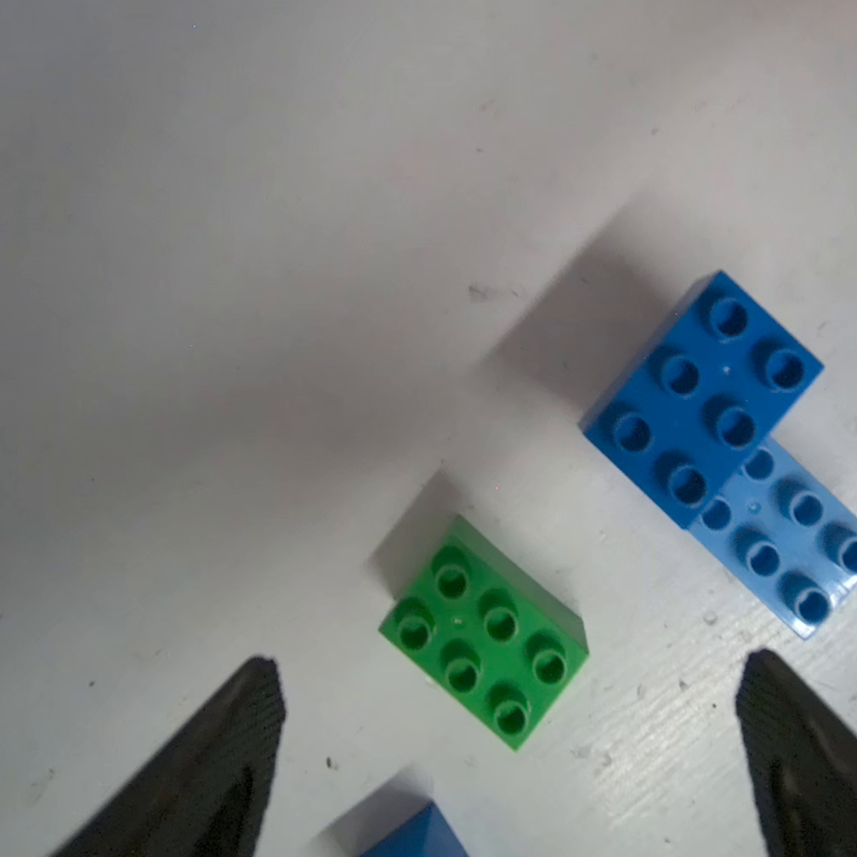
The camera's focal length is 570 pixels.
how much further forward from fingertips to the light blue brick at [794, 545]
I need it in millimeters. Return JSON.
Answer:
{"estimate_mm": 50}
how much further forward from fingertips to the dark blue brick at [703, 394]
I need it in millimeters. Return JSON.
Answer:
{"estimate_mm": 52}
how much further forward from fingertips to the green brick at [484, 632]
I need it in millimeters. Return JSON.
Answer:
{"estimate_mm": 40}
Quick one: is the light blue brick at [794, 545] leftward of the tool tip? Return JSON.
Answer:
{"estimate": false}
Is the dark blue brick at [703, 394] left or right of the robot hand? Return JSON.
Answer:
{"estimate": "right"}
